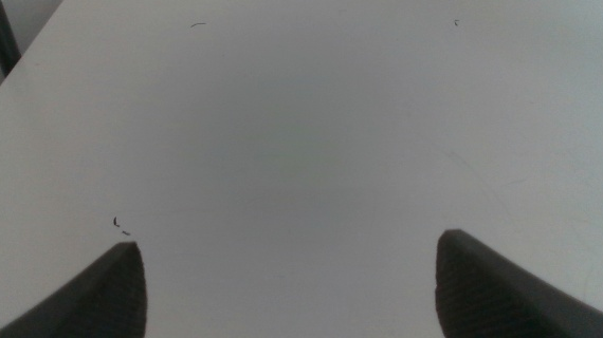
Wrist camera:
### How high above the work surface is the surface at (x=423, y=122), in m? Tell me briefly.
Relative to the work surface, the height of the surface at (x=423, y=122) is 0.00 metres.

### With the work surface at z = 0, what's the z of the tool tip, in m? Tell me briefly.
The fingertips are 0.12 metres off the work surface.

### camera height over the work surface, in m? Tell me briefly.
The lens's height over the work surface is 0.22 metres.

